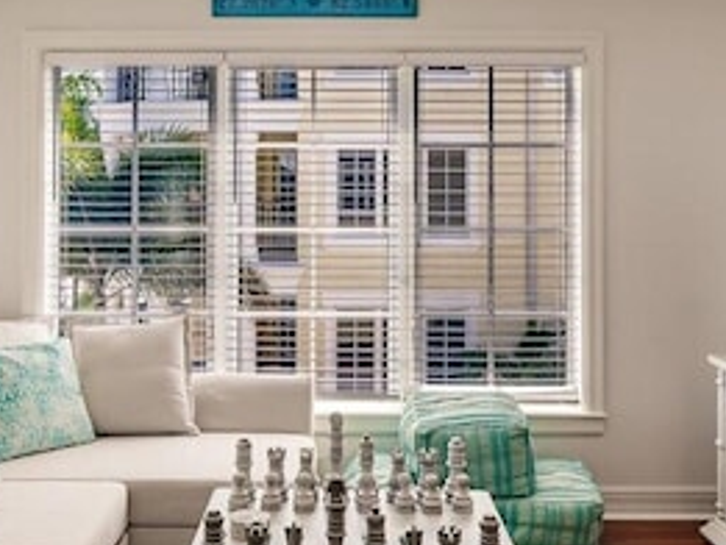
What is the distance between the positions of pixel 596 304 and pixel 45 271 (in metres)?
2.49

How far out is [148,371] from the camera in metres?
4.40

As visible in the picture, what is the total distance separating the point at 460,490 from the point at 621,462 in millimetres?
1854

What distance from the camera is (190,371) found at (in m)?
4.77

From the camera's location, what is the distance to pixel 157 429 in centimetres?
437

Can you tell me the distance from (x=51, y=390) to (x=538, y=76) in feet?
8.30

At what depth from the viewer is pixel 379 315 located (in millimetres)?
5062

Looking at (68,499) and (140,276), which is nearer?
(68,499)

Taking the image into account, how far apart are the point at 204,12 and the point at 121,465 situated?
2064 millimetres

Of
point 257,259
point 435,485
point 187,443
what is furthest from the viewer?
point 257,259

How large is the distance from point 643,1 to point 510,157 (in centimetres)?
92

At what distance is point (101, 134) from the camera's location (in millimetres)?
4926

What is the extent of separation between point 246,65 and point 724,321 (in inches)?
96.5

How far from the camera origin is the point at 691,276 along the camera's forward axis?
5.01 m

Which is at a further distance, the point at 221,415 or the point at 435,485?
the point at 221,415

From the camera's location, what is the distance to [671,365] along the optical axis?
16.6 ft

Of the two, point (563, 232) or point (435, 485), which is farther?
point (563, 232)

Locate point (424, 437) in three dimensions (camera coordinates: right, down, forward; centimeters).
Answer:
(24, 65, 450)

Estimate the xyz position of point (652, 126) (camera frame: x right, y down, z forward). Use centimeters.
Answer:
(130, -67, 493)

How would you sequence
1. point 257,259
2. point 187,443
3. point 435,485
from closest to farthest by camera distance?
point 435,485
point 187,443
point 257,259

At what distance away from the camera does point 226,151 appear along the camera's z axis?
4.95m

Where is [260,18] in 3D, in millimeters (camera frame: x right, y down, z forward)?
(-469, -1157, 4837)

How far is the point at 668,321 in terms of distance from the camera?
198 inches
